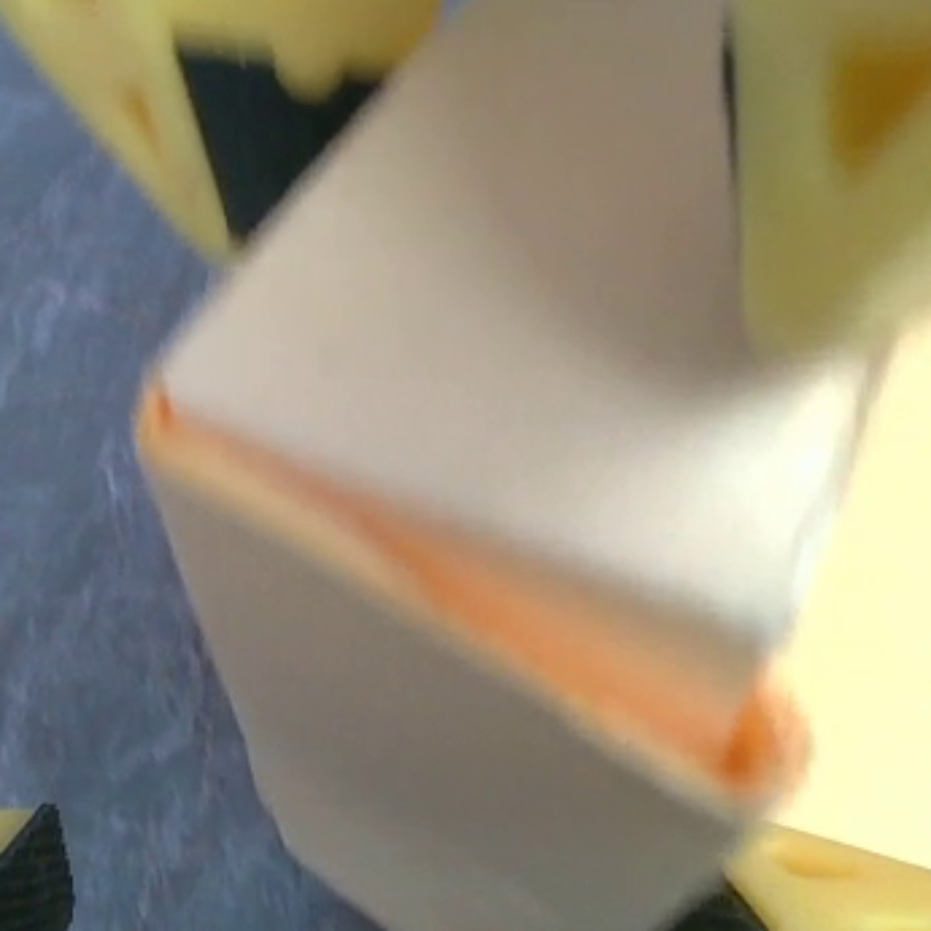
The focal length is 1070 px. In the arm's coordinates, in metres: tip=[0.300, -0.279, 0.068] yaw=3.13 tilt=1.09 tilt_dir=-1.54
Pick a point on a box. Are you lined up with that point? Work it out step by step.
Box: at (492, 630)
Where the gripper would land if lowered straight down: (356, 859)
Gap right in the picture ≈ 0.012 m
Gap up in the picture ≈ -0.001 m
Picture right, in the arm's axes = (cos(yaw), sin(yaw)) = (cos(3.13), sin(3.13)) = (-1.000, 0.012)
Picture up, in the arm's axes = (-sin(yaw), cos(yaw)) = (-0.012, -1.000)
Move = gap right × picture right + gap up × picture up = 0.012 × (-1.000, 0.012) + (-0.001) × (-0.012, -1.000) = (-0.012, 0.001) m
Goal = tip + move = (0.300, -0.279) + (-0.012, 0.001) = (0.288, -0.278) m
Length of the move = √((-0.012)² + 0.001²) = 0.012 m
Lined up (within 0.02 m)? 0.012 < 0.02, so yes
